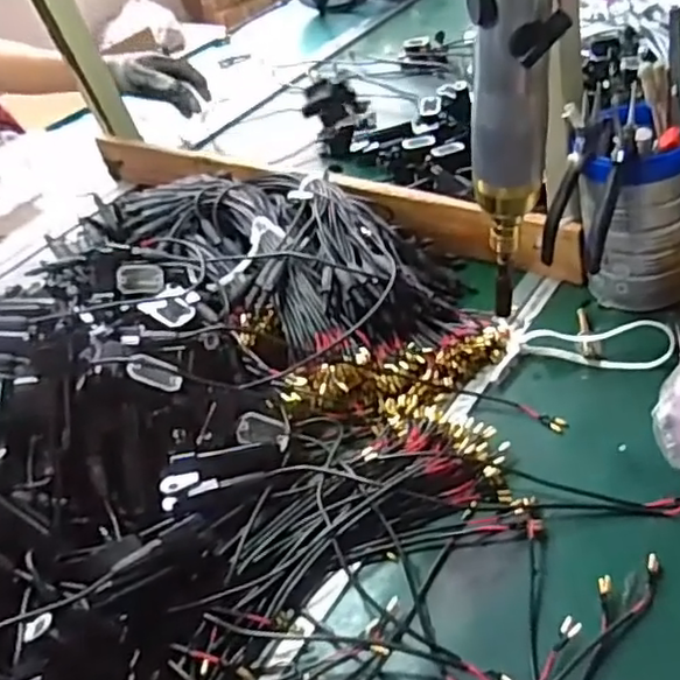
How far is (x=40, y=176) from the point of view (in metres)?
1.14

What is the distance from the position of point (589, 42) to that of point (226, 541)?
96.1 centimetres

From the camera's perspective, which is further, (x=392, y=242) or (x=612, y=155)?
(x=392, y=242)

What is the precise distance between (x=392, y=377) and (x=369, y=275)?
9.5 centimetres

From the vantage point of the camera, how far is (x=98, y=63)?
100.5 cm

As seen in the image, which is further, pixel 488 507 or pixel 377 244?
pixel 377 244

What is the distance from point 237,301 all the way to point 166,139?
572mm

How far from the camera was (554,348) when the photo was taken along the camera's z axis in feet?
1.99

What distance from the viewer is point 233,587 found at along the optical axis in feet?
1.65

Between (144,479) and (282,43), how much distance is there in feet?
3.75

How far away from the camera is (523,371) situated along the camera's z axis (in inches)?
24.04

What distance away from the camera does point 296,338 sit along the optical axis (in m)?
0.64

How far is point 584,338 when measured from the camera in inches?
23.39

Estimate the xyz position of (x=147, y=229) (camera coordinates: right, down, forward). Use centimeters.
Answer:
(-19.1, -11.5, 78.2)

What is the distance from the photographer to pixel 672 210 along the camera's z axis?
57.1cm

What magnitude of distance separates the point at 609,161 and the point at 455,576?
331 mm

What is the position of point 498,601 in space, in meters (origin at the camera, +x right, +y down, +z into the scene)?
(0.107, 0.174, 0.472)

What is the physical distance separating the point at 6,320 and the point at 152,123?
624 mm

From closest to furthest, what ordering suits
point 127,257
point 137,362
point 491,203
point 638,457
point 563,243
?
1. point 491,203
2. point 638,457
3. point 137,362
4. point 563,243
5. point 127,257

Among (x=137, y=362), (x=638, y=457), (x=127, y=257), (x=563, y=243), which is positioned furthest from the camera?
(x=127, y=257)

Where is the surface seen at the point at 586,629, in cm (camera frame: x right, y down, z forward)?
(15.4, 17.9, 43.2)

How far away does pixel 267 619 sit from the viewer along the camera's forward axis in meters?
0.48
